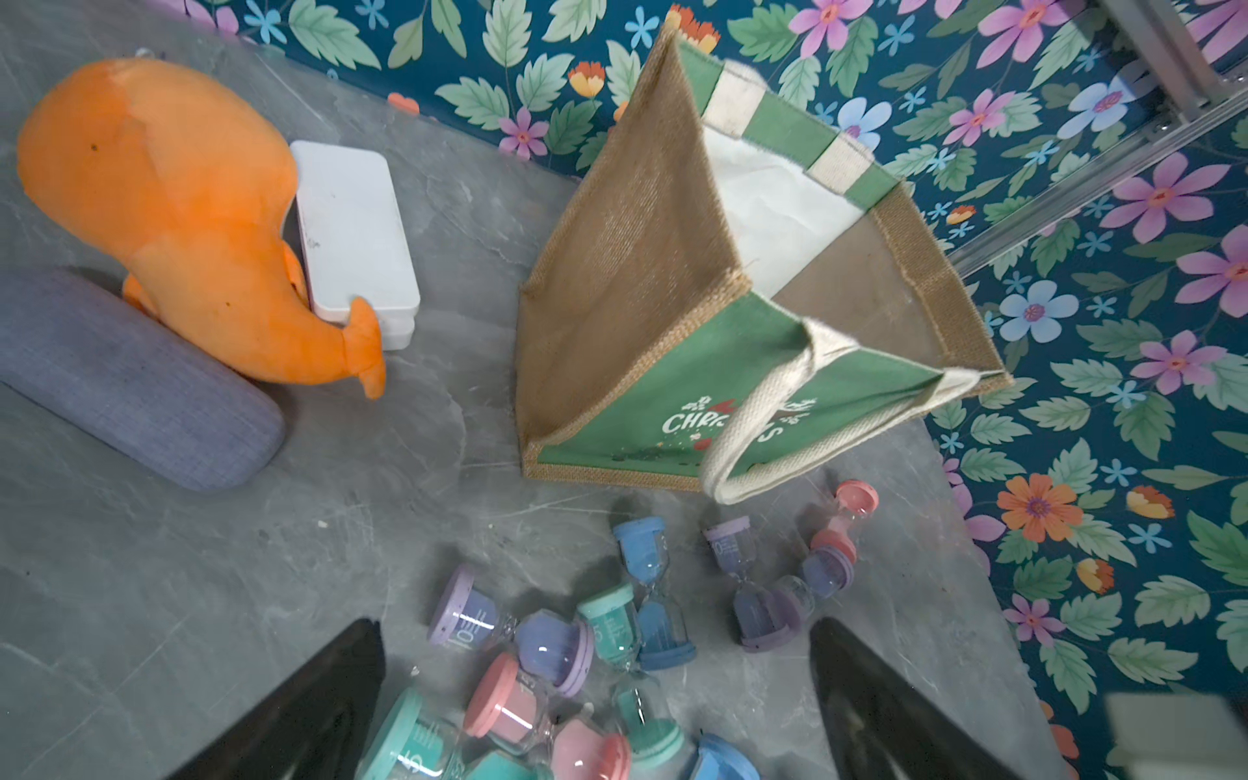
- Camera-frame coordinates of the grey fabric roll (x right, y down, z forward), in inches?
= (-10.5, -0.6, 9.0)
